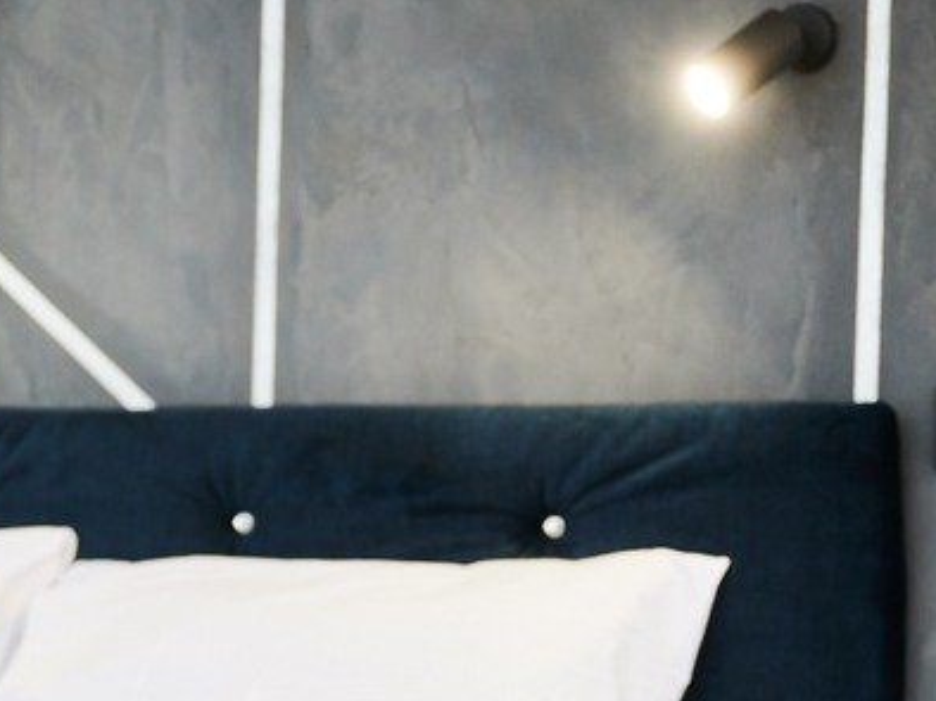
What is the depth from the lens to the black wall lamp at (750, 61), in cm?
324.4
